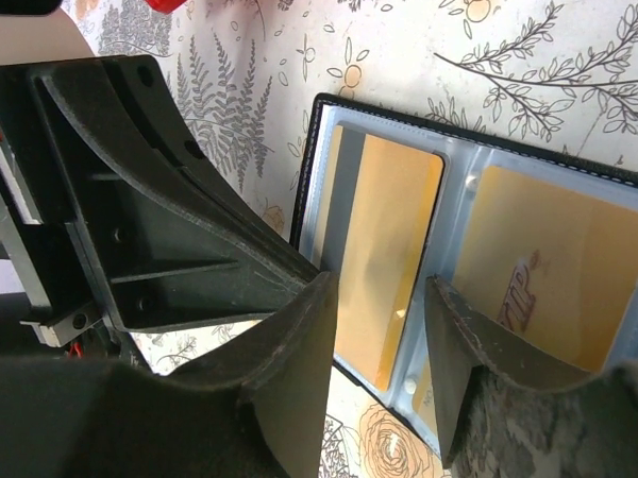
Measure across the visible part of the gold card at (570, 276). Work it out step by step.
True size ≈ 4.8 cm
Edge pixels: (464, 241), (630, 296)
Size in pixels = √((630 - 464)² + (296 - 241)²) = 175 px
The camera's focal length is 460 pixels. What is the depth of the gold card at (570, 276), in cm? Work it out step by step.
Depth = focal length × true size / size in pixels = 460 × 4.8 / 175 = 12.6 cm
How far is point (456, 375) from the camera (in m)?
0.087
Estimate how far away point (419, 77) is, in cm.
16.1
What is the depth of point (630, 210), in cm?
11.1
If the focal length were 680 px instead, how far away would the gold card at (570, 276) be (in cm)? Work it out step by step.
Depth = focal length × true size / size in pixels = 680 × 4.8 / 175 = 18.7 cm
